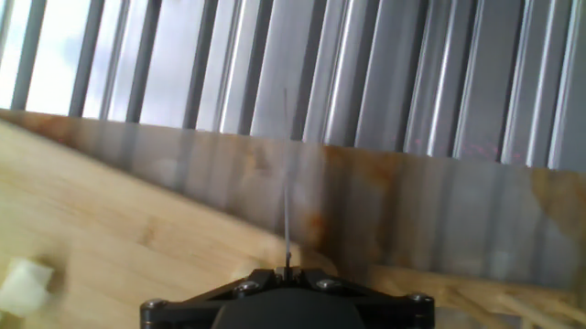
Estimate the camera's range to point (209, 229). Tell me briefly.
About 286 mm.
What's the 3D distance point (382, 15) to point (85, 258)? Tell me briefly.
Somewhere around 276 mm.
What's the 3D distance point (135, 83) to point (25, 161)? Tell me briefly.
Looks like 89 mm.
depth of point (83, 223)
Tell me briefly.
It's 279 mm away.
depth from camera for point (135, 83)
Tell me briefly.
302 mm or so.
Let me know the depth of point (85, 258). Tell me briefly.
Looks like 278 mm.
Looking at this photo, what's the depth of point (25, 161)? Tell me briefly.
Estimated at 276 mm.
